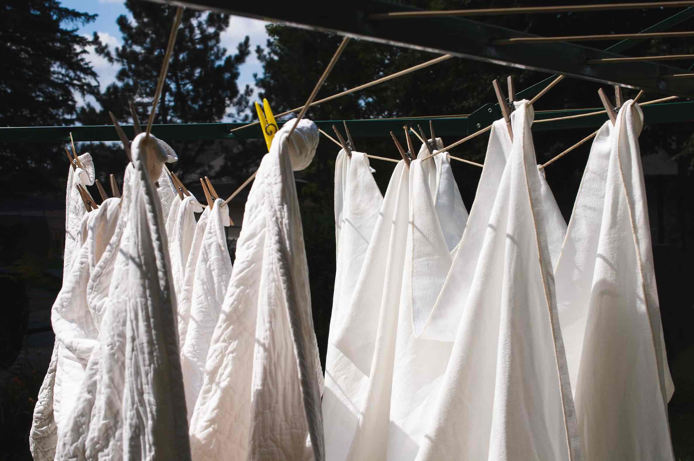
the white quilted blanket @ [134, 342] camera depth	847 millimetres
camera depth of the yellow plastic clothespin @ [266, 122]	1034 millimetres
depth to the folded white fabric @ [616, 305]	1003 millimetres
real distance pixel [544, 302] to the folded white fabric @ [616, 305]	109 millimetres
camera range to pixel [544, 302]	952 millimetres
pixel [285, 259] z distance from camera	885 millimetres
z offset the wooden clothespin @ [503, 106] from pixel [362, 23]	216 millimetres
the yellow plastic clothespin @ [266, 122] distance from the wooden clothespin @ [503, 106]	285 millimetres
